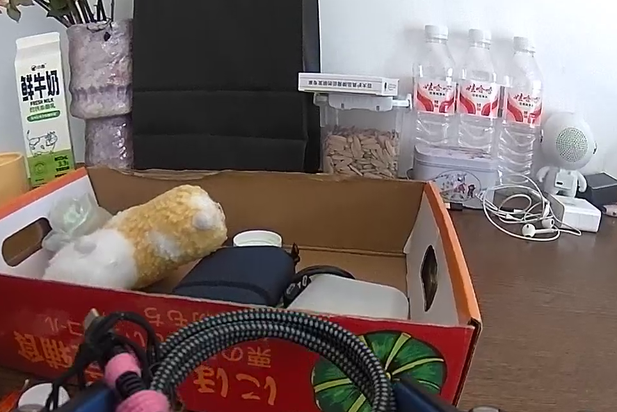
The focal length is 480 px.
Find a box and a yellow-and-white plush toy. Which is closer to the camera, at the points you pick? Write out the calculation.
Box: at (387, 232), depth ≈ 40.1 cm
Yellow-and-white plush toy: at (160, 234), depth ≈ 31.7 cm
Depths: 31.7 < 40.1
Closer: yellow-and-white plush toy
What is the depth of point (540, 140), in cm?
55.8
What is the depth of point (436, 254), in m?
0.29
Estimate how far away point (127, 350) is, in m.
0.13
